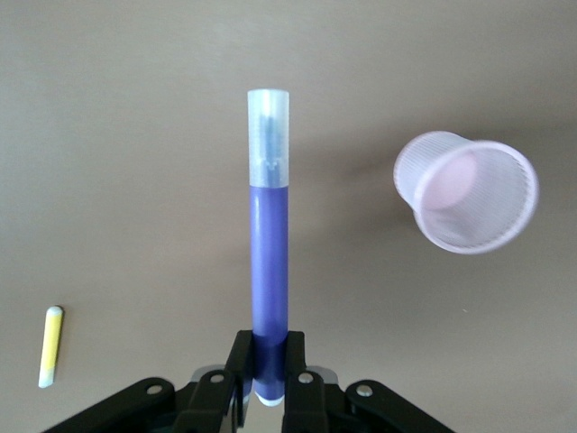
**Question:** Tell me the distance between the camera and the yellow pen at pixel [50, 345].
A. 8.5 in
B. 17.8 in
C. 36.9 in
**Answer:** B

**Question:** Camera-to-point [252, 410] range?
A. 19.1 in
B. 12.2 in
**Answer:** A

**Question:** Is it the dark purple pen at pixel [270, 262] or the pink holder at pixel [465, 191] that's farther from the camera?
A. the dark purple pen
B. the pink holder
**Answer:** B

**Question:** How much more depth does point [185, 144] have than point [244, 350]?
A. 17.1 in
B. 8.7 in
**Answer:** B

